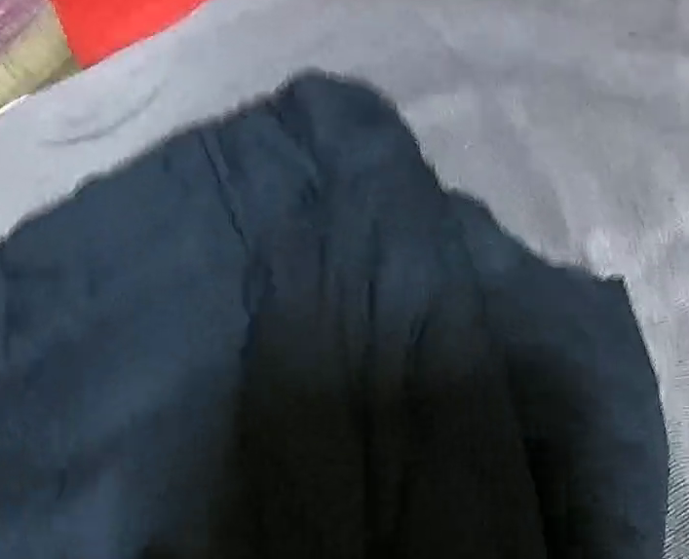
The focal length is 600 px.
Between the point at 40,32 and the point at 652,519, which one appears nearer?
the point at 652,519

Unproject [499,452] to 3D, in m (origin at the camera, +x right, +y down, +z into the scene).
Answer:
(0.036, 0.037, 0.129)

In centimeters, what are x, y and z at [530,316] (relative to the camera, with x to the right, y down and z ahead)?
(5.0, 0.8, 15.5)

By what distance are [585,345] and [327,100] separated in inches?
5.25

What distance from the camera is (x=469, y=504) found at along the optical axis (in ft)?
0.402

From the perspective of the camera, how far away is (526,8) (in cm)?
28.7

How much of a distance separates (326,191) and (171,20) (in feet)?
1.673

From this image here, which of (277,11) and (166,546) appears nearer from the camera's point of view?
(166,546)

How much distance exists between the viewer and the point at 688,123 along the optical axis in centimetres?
19.5

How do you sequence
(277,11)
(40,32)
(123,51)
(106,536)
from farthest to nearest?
(40,32)
(123,51)
(277,11)
(106,536)

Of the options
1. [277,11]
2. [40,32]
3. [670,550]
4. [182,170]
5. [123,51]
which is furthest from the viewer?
[40,32]

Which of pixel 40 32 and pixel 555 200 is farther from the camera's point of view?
pixel 40 32

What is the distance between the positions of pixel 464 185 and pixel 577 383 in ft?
0.343

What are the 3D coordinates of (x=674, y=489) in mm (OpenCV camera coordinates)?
(86, 46, 128)

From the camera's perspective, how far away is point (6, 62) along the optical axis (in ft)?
2.699

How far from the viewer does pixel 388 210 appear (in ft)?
0.609

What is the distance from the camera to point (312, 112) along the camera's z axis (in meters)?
0.223

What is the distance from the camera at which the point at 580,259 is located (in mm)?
184

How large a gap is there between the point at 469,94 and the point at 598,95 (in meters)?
0.060

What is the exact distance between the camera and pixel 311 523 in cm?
13.5

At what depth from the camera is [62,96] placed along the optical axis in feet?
1.784

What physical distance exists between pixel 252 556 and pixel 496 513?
0.061m

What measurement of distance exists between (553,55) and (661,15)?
0.065 metres
